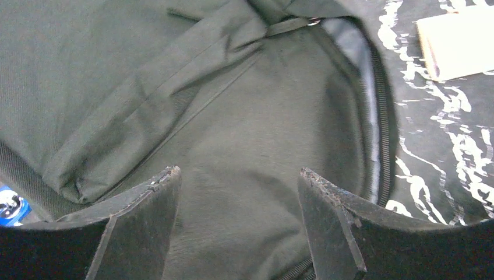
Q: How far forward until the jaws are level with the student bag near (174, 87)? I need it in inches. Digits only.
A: 3.5
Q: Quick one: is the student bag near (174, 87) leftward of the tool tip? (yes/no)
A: Yes.
